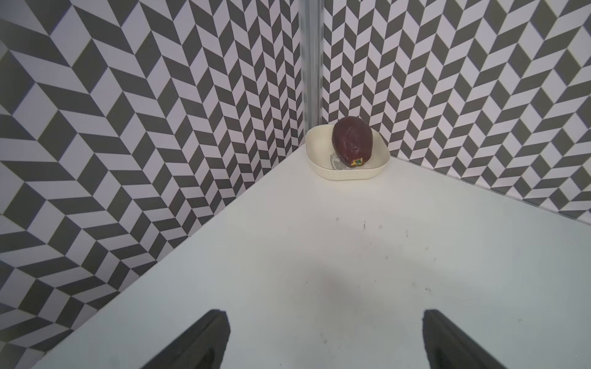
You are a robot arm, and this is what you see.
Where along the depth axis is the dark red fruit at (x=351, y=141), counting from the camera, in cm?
36.6 cm
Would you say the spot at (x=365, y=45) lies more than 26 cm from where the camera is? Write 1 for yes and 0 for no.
1
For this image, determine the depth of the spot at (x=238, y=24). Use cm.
30.0 cm
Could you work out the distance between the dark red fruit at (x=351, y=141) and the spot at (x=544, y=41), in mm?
258 mm
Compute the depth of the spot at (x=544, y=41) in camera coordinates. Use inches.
10.1 in
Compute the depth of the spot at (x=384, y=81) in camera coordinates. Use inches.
15.2 in
